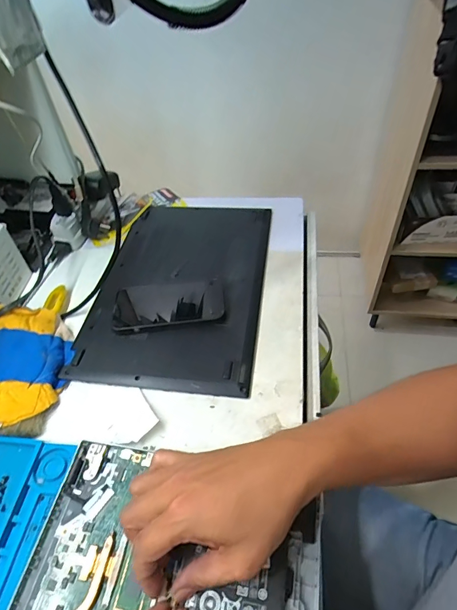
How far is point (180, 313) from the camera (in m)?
0.57
